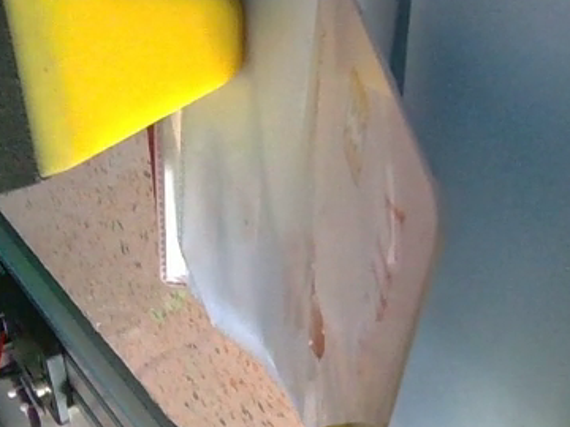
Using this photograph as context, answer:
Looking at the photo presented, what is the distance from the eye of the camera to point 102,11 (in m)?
0.094

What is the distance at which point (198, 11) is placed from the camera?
10.5 centimetres

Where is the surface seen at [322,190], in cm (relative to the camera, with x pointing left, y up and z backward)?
(-0.6, 0.4, -10.2)

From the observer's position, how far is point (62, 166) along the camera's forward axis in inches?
4.00

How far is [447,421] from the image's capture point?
0.114 m

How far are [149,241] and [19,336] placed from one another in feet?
0.759

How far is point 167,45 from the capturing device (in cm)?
10.3

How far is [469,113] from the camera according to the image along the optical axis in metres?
0.089

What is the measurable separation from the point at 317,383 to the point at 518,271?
0.130ft

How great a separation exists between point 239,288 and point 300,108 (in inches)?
1.98

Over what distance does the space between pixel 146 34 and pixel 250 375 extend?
0.357 ft

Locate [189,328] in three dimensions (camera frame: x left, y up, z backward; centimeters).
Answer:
(3.0, -3.7, -20.4)

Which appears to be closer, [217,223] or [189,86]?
[189,86]

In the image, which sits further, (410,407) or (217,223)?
(217,223)

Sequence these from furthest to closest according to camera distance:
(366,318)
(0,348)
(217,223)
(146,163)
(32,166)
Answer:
(0,348), (146,163), (217,223), (32,166), (366,318)

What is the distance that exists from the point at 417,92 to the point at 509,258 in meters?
0.029

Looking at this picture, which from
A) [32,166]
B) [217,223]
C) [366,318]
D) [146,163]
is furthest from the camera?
[146,163]

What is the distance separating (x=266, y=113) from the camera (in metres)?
0.119

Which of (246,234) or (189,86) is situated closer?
(189,86)

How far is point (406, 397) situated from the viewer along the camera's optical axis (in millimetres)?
122

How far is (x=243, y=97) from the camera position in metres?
0.123

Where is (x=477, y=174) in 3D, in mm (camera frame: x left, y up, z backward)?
(-29, 6, -92)

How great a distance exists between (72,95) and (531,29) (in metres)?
0.066
